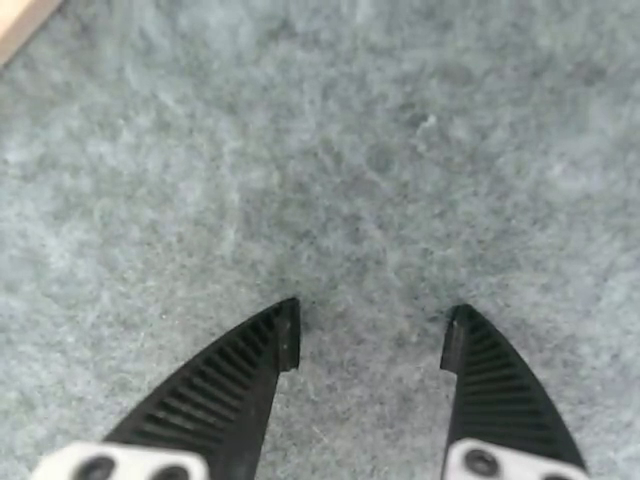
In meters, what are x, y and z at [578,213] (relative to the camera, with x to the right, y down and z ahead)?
(0.057, -0.004, 0.099)

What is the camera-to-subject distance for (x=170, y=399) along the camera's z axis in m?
0.084

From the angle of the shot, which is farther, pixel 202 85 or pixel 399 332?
pixel 399 332

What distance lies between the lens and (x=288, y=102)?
93mm

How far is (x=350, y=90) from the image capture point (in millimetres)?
92

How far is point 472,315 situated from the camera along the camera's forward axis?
4.21 inches

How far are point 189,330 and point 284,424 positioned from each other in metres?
0.037

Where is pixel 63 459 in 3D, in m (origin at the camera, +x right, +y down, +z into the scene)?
(-0.039, 0.035, 0.070)

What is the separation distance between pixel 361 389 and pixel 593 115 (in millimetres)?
83

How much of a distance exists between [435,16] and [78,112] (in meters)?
0.075

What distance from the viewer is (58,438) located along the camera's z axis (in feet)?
0.413

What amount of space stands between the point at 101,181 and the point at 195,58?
3.5 centimetres

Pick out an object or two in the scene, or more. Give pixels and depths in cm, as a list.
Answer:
- tray (19, 26): 9.0 cm

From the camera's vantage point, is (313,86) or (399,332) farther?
(399,332)

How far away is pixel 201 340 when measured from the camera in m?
0.115

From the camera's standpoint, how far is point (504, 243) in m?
0.103

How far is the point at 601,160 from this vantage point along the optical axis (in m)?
0.095
